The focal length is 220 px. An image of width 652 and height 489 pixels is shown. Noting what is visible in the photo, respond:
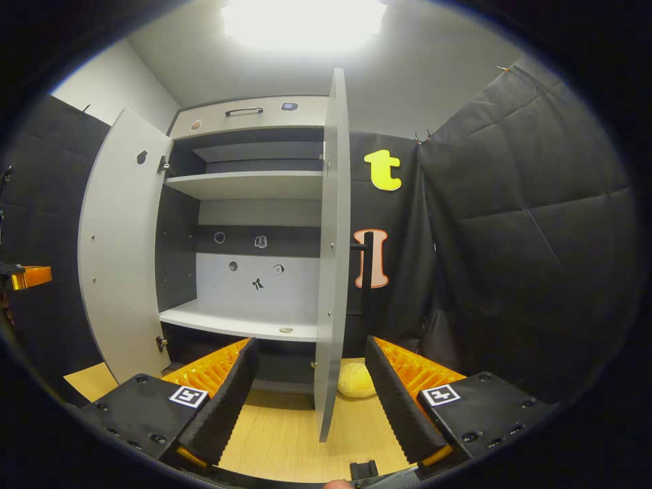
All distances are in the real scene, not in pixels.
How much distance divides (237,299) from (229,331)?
0.302 ft

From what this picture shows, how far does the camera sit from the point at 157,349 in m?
0.15

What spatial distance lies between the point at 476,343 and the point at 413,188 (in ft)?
1.11

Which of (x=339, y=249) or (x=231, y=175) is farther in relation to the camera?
(x=231, y=175)

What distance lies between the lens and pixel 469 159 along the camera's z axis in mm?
249

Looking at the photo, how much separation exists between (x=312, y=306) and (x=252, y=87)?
0.59 meters

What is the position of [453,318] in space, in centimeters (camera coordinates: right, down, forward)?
(21.8, 14.0, 30.4)

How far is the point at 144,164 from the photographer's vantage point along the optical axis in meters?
0.14

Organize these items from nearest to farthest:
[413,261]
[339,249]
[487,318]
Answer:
[339,249] → [487,318] → [413,261]

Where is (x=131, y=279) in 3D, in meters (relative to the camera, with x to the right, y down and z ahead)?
(-0.177, 0.035, 0.137)

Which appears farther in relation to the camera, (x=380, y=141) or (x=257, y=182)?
(x=380, y=141)

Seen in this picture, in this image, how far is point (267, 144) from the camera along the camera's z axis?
21.8 centimetres

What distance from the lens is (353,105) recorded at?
47.8 cm

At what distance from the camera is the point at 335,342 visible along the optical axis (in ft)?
0.27

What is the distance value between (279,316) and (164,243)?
0.16 metres

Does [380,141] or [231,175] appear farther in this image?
[380,141]

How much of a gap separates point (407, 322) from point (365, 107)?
60.3cm

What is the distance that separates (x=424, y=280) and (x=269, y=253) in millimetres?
289

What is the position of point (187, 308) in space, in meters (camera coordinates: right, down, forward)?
(-0.161, 0.085, 0.207)

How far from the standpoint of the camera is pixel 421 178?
15.83 inches

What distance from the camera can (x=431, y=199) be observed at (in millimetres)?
373

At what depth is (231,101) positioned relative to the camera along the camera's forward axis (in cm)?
17.4

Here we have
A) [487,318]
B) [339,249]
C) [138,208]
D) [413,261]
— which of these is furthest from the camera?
[413,261]
